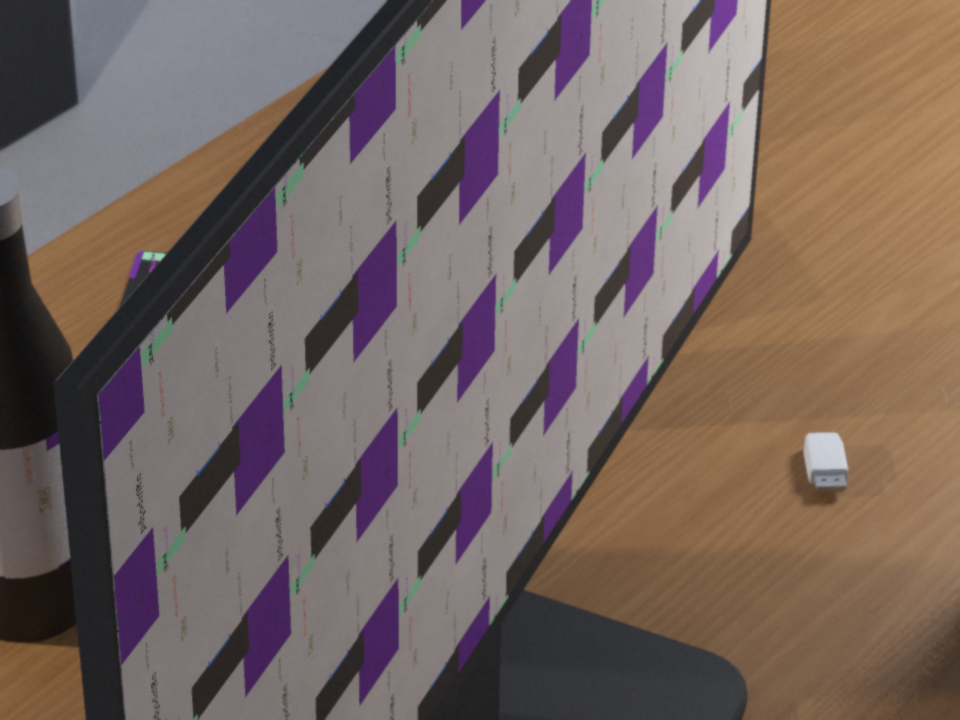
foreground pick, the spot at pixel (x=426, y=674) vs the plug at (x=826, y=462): the spot at pixel (x=426, y=674)
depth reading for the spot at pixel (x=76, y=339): 5.3 ft
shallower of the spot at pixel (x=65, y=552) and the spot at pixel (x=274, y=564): the spot at pixel (x=274, y=564)
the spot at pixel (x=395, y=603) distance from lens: 3.9 ft
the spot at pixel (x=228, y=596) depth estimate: 3.4 ft
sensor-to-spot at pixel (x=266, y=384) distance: 3.3 ft
